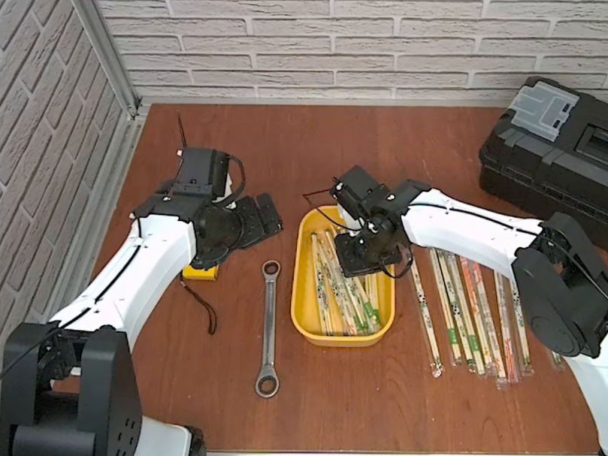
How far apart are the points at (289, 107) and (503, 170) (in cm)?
51.3
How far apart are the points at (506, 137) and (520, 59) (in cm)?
30.5
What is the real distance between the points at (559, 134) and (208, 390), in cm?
71.3
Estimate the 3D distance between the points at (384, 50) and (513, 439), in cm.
76.1
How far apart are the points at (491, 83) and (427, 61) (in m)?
0.166
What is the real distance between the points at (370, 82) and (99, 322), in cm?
86.8
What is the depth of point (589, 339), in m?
0.563
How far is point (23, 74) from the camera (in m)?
0.876
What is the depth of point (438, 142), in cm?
116.5
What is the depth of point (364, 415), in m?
0.822
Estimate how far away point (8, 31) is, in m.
0.840
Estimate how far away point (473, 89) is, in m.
1.247
